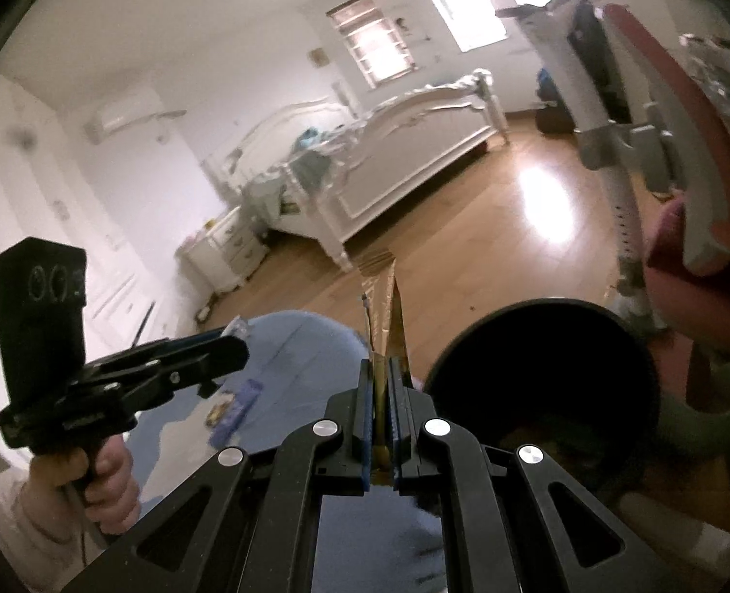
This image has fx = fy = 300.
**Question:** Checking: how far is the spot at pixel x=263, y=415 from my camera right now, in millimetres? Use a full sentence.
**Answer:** Seen from the camera, the spot at pixel x=263, y=415 lies at a depth of 298 millimetres.

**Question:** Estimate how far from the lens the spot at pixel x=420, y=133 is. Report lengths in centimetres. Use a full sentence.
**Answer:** The range from the camera to the spot at pixel x=420, y=133 is 178.3 centimetres.

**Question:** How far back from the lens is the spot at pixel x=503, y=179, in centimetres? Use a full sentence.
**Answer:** The spot at pixel x=503, y=179 is at a depth of 174.2 centimetres.

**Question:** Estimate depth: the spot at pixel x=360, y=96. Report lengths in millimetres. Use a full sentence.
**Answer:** The spot at pixel x=360, y=96 is at a depth of 3413 millimetres.

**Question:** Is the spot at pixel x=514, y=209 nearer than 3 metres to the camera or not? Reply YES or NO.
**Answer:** YES

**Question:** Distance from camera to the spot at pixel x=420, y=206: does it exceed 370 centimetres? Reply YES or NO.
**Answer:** NO

